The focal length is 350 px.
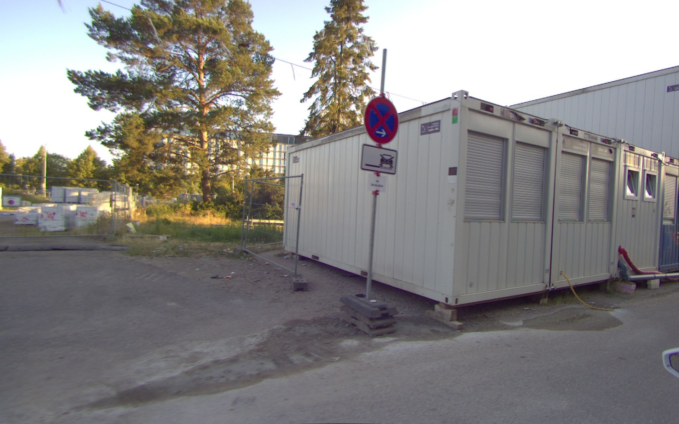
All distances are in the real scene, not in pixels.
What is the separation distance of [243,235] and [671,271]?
12659 mm

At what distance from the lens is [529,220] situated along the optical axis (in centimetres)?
565

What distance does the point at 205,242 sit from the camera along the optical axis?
1146cm

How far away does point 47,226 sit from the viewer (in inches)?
535

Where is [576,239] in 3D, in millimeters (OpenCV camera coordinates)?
(4400, 448, 6548)

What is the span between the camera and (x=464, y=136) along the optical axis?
487 cm

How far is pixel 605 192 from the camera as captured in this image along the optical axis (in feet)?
23.7

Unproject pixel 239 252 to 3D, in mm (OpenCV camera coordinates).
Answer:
(-2833, 1012, 9665)

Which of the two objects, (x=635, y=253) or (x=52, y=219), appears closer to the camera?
(x=635, y=253)

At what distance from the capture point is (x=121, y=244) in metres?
9.80

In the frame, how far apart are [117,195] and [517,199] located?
2197 cm

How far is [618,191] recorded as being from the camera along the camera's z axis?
24.9ft

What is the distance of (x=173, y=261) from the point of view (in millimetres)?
7831

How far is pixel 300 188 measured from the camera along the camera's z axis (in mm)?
7453

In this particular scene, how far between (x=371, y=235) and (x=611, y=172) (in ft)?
18.3

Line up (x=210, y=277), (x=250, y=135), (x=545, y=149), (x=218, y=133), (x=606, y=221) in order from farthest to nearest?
(x=218, y=133), (x=250, y=135), (x=606, y=221), (x=210, y=277), (x=545, y=149)

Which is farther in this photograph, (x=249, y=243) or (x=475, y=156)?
(x=249, y=243)

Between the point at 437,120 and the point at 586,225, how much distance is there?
448cm

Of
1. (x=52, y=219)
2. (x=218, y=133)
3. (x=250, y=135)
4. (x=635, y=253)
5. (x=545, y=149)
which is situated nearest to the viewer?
(x=545, y=149)

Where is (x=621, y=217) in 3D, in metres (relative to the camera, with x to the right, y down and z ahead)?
(6.08, 0.05, 7.57)

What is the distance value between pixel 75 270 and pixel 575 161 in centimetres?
952

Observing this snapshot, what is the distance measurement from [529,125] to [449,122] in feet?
6.06

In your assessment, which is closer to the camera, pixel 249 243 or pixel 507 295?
pixel 507 295
